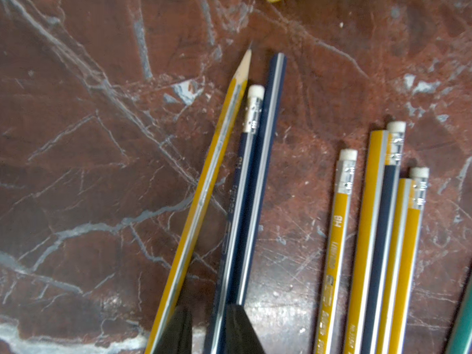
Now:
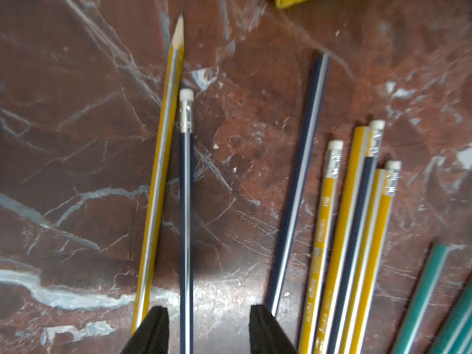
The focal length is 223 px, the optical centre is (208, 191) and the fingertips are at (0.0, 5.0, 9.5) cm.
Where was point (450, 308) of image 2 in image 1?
out of view
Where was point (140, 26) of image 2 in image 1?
[112, 39]
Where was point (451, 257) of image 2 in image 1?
out of view
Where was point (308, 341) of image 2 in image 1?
out of view
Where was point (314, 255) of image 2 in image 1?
[325, 284]
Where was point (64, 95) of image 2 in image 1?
[32, 124]
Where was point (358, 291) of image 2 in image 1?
[387, 323]
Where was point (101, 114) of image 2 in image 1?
[75, 141]
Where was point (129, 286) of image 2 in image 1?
[118, 332]
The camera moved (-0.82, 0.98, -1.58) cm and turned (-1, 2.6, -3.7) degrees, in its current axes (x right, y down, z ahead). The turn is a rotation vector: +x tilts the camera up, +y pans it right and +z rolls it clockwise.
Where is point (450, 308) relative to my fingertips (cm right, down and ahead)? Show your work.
In image 1: out of view, so can't triangulate
Estimated depth ≈ 15.0 cm
Right of the camera ≈ 16.4 cm
Down from the camera ≈ 7.4 cm
From the fingertips = (right, down, depth) - fingertips = (16.4, 7.4, 15.0) - (0.0, 5.0, 9.5) = (16.4, 2.4, 5.5) cm
Is that point where the fingertips would close? no
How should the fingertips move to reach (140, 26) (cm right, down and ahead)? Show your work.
In image 1: (112, 39)
Lens distortion: small
With the camera's turn undone = (112, 39) rotated by (1, -2.6, 3.7) degrees = (109, 24)
Parallax in x = 109 - 140 = -31 px
Pixels from centre = 109 - 208 = -99 px
Depth = (focal length * move right - pixels from centre * move ahead) / parallax = (223 * (-0.82) - (-99) * (-1.58)) / (-31) = (-182.86 - 156.42) / (-31) = -339.28 / (-31) = 10.9 cm
Right of the camera ≈ -3.4 cm
Down from the camera ≈ -7.6 cm
From the fingertips = (right, down, depth) - fingertips = (-3.4, -7.6, 10.9) - (0.0, 5.0, 9.5) = (-3.4, -12.6, 1.4) cm
Is that point where the fingertips would close? no
